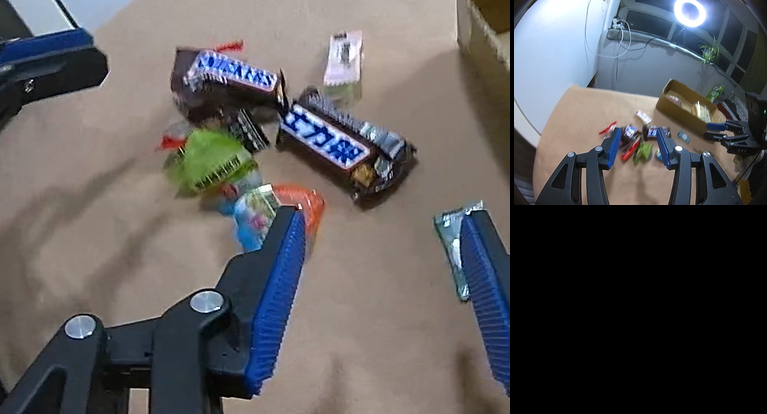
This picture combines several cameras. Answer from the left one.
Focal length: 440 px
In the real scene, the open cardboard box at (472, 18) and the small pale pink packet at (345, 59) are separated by 8.9 centimetres, point to point.
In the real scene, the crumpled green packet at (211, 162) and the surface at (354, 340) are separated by 11.8 centimetres, point to point.
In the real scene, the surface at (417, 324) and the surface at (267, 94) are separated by 15.6 centimetres, point to point.
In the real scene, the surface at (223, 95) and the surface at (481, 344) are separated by 19.3 centimetres, point to point.
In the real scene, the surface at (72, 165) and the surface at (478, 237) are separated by 30.7 centimetres, point to point.
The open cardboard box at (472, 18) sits 17.8 centimetres from the camera.
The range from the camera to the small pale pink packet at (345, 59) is 25.1 centimetres.
